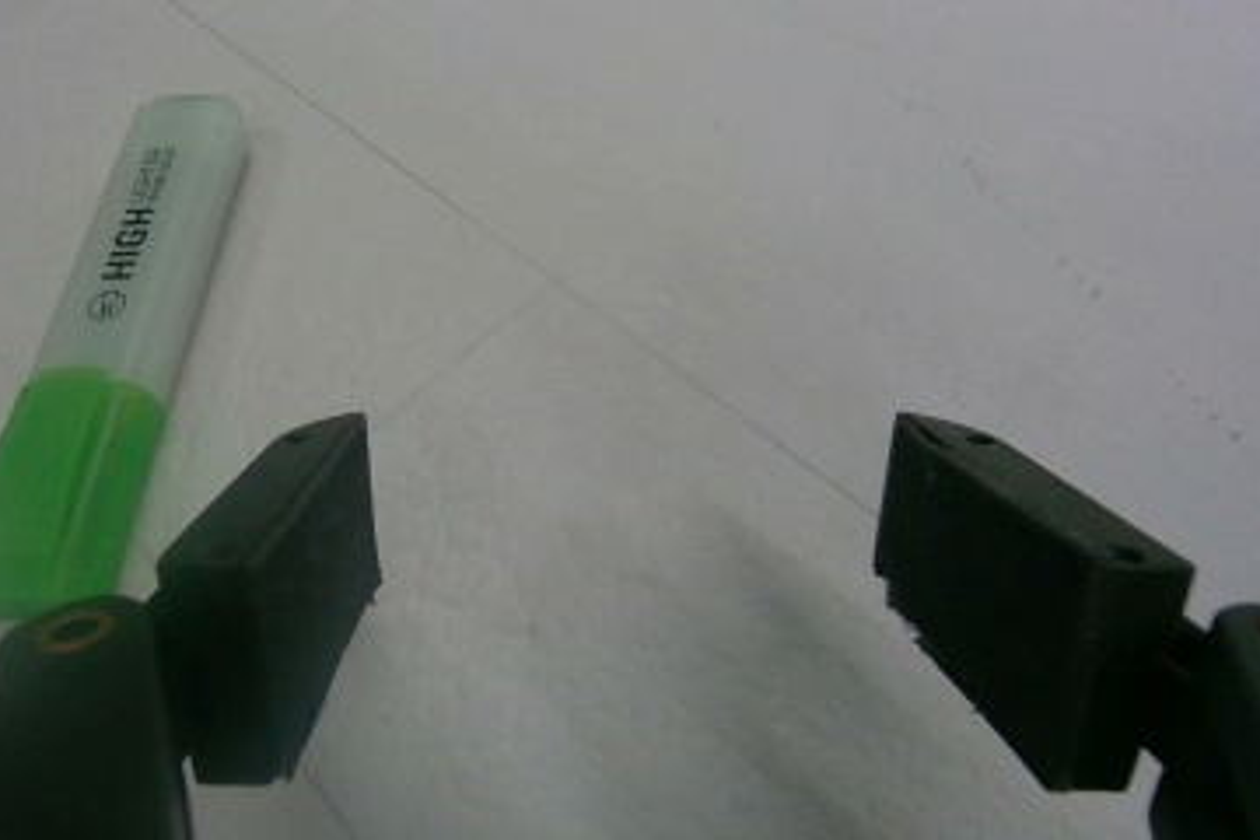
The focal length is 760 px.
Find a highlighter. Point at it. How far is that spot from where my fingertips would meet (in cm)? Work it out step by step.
Where the fingertips would meet: pixel (618, 463), depth ≈ 11.2 cm
Highlighter: pixel (106, 330), depth ≈ 14.0 cm
Forward = object depth − fingertip depth = 14.0 − 11.2 = 2.8 cm
Right of the fingertips ≈ -9.3 cm
Down from the fingertips ≈ -2.3 cm
Distance = √(forward² + right² + down²) = √(2.8² + (-9.3)² + (-2.3)²) = 10.0 cm
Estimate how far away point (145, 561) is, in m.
0.132
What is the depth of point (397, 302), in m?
0.159
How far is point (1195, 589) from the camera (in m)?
0.123
